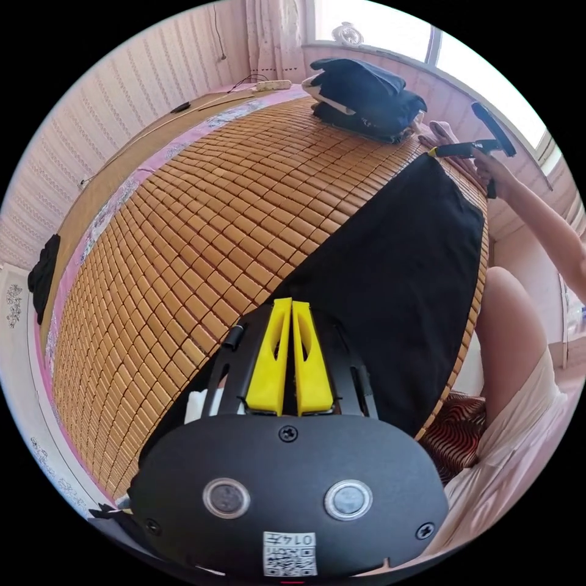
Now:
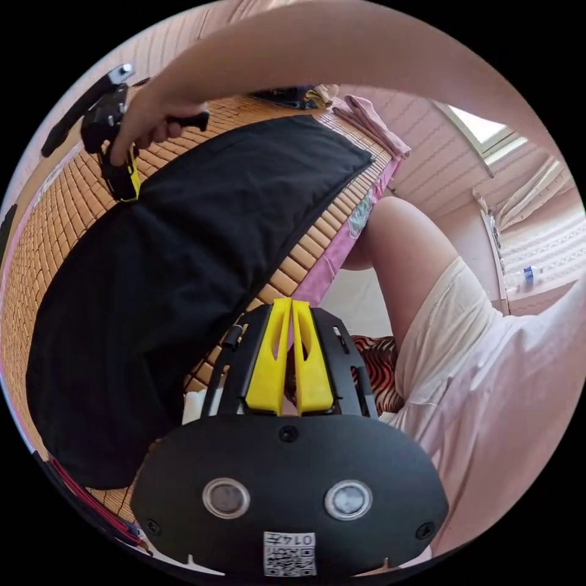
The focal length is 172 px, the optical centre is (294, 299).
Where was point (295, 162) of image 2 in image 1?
[438, 251]
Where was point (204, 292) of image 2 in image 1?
hidden
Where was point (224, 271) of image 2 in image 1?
[399, 411]
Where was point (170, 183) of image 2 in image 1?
[315, 293]
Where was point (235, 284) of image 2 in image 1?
[406, 419]
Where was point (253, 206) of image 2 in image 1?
[420, 334]
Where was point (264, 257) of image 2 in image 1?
[429, 391]
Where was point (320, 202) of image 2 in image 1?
[464, 309]
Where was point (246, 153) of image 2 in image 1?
[391, 239]
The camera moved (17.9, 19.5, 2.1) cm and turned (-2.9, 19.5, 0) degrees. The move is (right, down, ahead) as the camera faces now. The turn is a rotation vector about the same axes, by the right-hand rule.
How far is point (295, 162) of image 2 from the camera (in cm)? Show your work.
Match in image 1: (438, 251)
Lens distortion: too large to triangulate
Estimated depth ≈ 31.4 cm
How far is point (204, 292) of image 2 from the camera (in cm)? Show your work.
Match in image 1: hidden, so can't triangulate
Estimated depth ≈ 21.4 cm
